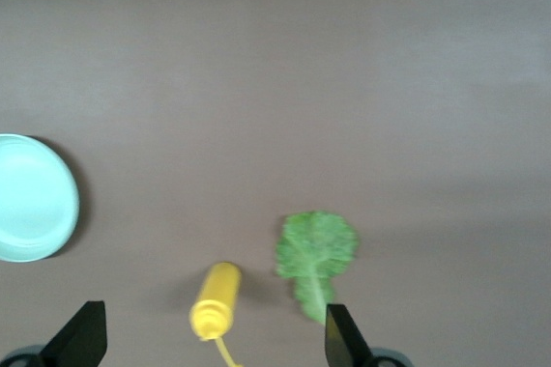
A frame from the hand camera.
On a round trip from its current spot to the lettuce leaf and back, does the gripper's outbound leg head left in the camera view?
No.

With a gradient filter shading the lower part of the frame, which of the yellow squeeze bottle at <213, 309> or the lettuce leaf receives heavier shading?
The yellow squeeze bottle.

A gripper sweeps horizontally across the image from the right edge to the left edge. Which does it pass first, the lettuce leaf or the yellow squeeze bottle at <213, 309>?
The lettuce leaf.

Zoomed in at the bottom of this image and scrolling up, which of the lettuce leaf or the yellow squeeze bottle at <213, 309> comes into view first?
The yellow squeeze bottle.

